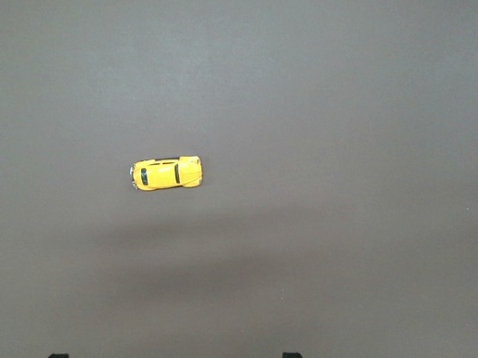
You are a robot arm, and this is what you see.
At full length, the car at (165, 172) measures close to 10.6 cm.
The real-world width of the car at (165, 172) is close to 4.5 cm.
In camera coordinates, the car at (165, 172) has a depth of 54.3 cm.
